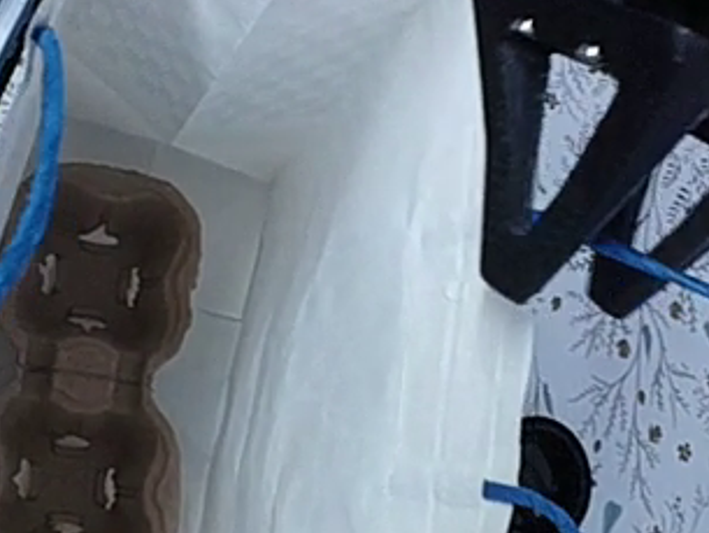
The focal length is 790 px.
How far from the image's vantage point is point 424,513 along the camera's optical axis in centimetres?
20.7

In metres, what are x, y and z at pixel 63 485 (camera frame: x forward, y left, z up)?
(0.389, 0.153, -0.115)

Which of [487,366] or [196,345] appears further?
[196,345]

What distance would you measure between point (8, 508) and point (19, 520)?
0.011 m

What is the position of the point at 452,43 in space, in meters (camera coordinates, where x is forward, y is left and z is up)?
(0.238, -0.030, 0.069)

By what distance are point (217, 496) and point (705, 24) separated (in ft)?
1.067

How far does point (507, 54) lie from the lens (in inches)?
7.32

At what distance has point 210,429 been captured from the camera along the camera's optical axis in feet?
1.431

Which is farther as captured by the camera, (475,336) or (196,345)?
(196,345)

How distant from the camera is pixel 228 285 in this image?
0.459 metres

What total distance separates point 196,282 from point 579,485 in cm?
29.6

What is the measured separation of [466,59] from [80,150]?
0.272m

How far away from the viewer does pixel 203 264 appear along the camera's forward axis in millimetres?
454

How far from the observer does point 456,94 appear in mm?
229

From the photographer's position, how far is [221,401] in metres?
0.442

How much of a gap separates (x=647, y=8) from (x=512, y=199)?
0.191 ft

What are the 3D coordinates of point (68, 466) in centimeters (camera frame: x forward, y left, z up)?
(39.1, 15.1, -10.6)

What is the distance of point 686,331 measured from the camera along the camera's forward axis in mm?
627

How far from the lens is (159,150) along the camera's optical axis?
1.452 ft
